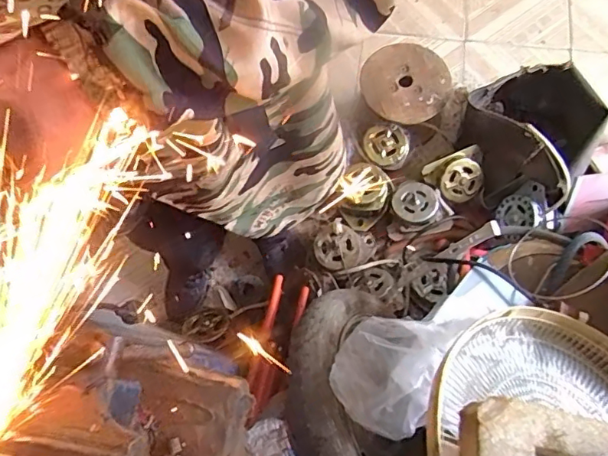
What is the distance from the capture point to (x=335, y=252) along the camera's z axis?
49.10 inches

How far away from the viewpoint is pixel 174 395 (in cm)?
45.9

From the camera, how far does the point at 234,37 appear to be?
30.0 cm

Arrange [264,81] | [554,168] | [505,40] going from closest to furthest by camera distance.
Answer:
[264,81] → [554,168] → [505,40]

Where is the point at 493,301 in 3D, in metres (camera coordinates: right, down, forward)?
(0.332, 0.124, 0.915)

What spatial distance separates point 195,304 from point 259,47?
109.7 cm

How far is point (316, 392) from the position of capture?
2.817 ft

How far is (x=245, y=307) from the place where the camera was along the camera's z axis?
4.285 ft

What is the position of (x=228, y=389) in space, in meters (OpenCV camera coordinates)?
(-0.063, 0.134, 0.461)

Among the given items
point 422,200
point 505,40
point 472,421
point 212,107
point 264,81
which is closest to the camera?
point 264,81

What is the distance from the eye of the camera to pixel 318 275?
3.966ft

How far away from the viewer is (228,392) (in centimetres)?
46.0

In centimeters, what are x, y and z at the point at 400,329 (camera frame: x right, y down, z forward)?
(15.6, 15.9, 85.4)

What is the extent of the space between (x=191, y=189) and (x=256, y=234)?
224 mm

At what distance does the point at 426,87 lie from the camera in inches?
50.15

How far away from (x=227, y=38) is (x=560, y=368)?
758 mm

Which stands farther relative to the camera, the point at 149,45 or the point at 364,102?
the point at 364,102

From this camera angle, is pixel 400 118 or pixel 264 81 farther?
pixel 400 118

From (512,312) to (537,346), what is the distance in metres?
0.08

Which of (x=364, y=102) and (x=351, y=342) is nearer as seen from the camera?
(x=351, y=342)

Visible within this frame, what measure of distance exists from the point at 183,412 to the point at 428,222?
0.91 m

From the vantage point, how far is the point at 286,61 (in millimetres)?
348

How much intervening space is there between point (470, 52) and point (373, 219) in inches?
24.26
